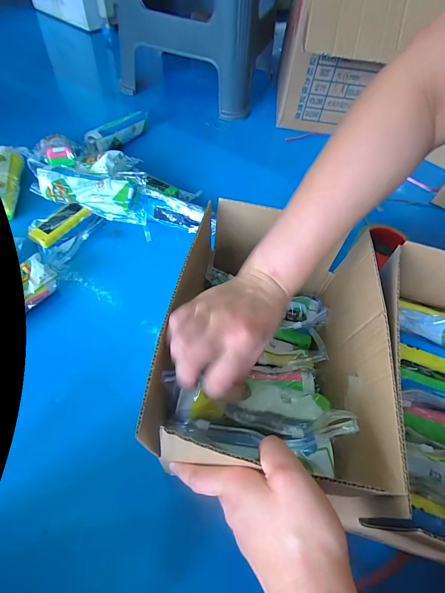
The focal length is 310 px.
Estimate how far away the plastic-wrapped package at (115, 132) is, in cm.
73.0
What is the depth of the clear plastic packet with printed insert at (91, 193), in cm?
54.6
